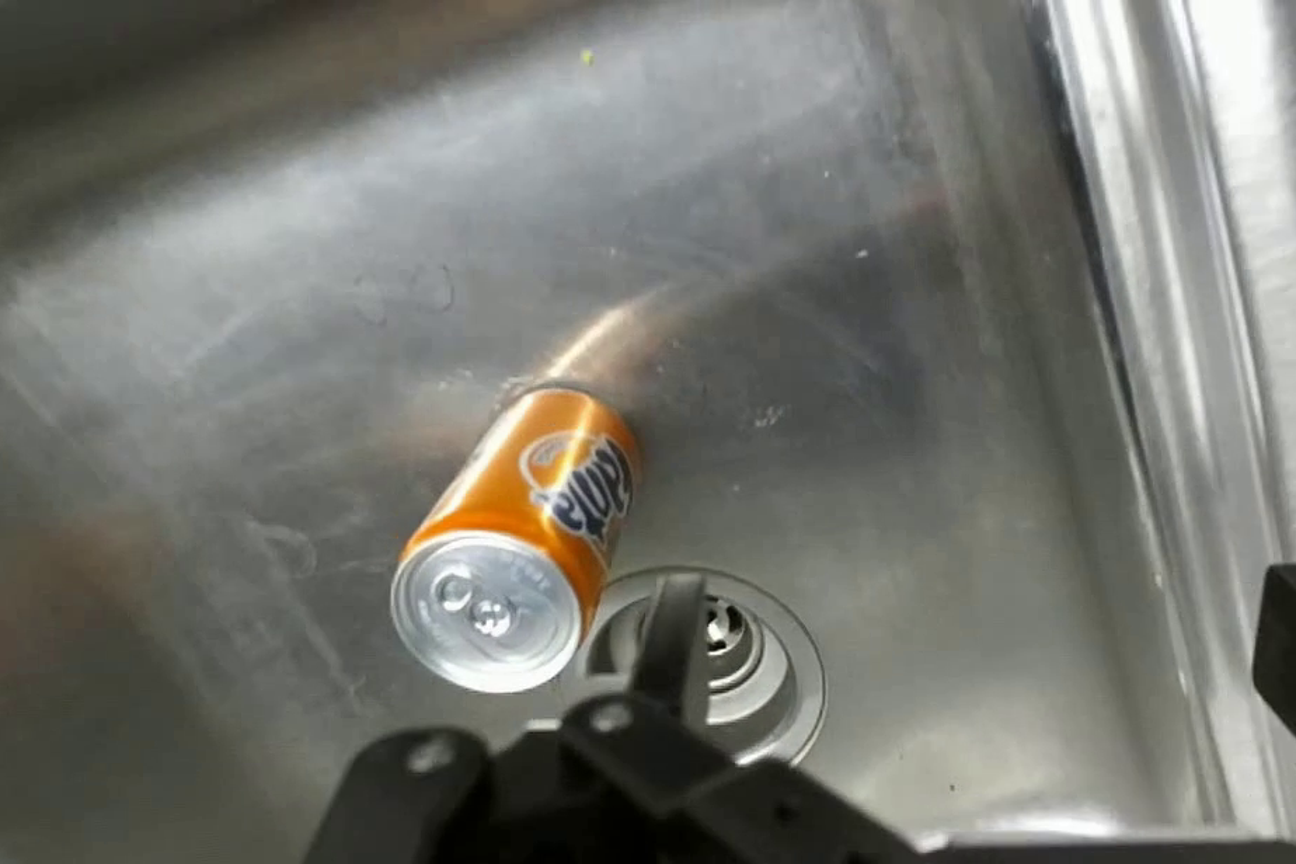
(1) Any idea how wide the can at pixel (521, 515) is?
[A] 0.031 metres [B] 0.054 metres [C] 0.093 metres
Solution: B
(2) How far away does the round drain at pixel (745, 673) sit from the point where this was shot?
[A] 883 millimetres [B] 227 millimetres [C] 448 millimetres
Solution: C
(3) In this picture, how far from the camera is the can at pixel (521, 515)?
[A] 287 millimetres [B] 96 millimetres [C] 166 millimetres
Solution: A
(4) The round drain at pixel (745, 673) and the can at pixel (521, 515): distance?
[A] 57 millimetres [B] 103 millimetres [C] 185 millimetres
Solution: C
